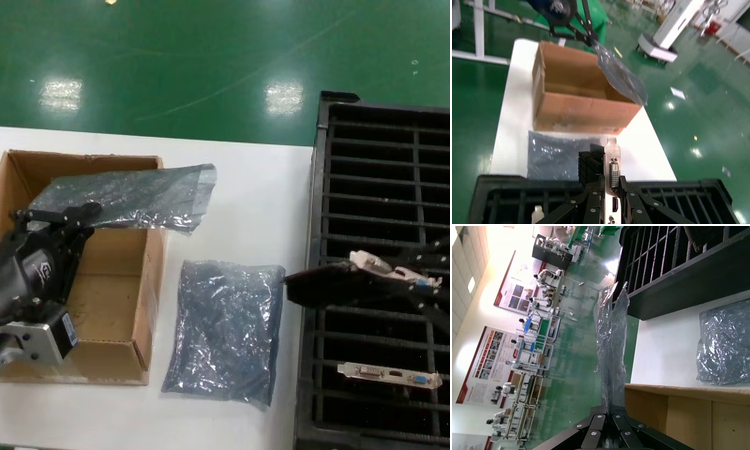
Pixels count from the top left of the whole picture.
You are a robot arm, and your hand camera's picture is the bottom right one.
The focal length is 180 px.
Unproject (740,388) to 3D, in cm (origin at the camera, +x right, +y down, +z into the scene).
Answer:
(26.4, 9.6, 33.8)

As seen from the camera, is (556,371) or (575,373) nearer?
(575,373)

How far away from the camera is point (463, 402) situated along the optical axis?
573.2 cm

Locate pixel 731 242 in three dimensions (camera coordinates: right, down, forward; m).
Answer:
(0.204, -0.147, 0.280)

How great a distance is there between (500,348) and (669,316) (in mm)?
6858

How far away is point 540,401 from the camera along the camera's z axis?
5.79 meters

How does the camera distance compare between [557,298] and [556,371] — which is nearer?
[557,298]

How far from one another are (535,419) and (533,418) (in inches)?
3.26

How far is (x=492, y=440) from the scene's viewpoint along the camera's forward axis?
18.630 feet

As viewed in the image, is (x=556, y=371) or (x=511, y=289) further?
(x=511, y=289)

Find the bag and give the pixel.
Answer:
[611,342]

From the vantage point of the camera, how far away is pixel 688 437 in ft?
1.33

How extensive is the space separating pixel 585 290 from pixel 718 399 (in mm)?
4652

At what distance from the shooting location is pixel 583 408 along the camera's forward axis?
9.454 feet

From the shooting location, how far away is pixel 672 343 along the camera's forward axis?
52.8 centimetres

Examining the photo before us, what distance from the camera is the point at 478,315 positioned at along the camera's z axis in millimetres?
6256

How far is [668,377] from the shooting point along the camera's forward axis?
1.662 ft

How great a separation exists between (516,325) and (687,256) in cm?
700.0
